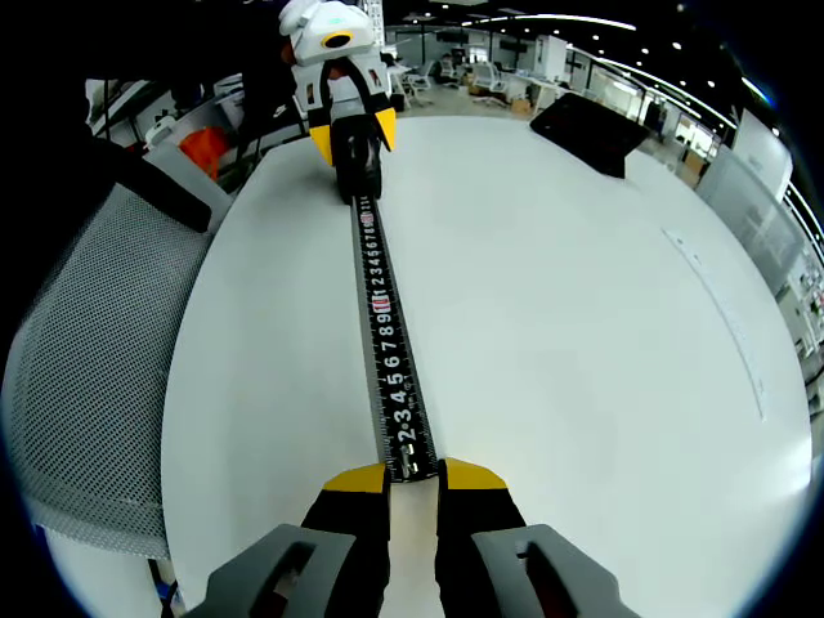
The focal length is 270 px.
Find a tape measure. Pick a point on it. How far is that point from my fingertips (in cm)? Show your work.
Where the fingertips would meet: pixel (423, 452), depth: about 12.5 cm
Tape measure: pixel (399, 408), depth: about 13.2 cm
Forward = object depth - fingertip depth = 13.2 - 12.5 = 0.7 cm
Right of the fingertips: about -1.2 cm
Down from the fingertips: about -2.1 cm
Total distance = sqrt(forward^2 + right^2 + down^2) = sqrt(0.7^2 + (-1.2)^2 + (-2.1)^2) = 2.5 cm
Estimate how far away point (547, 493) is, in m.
0.112
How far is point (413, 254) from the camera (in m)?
0.207
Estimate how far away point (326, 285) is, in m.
0.194
